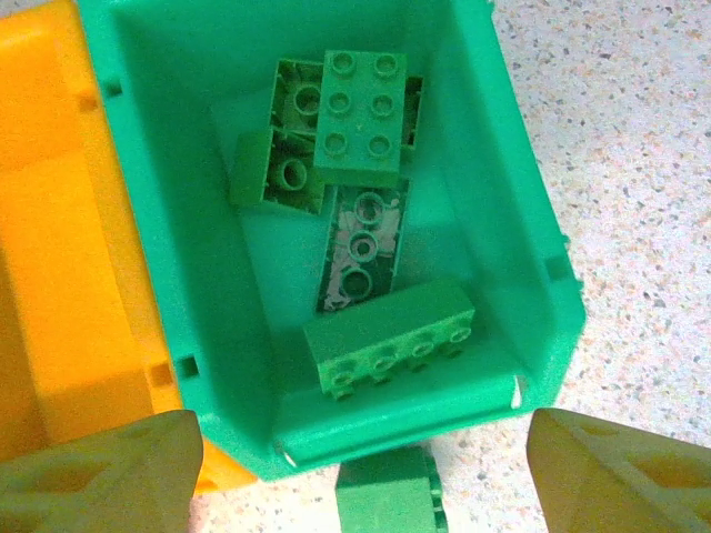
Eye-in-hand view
Operator: How wide is the green brick at <361, 343>, so I know how far to open the claw?
Robot: 3cm.
Operator: how long the green brick at <361, 343> is?
Robot: 6cm.
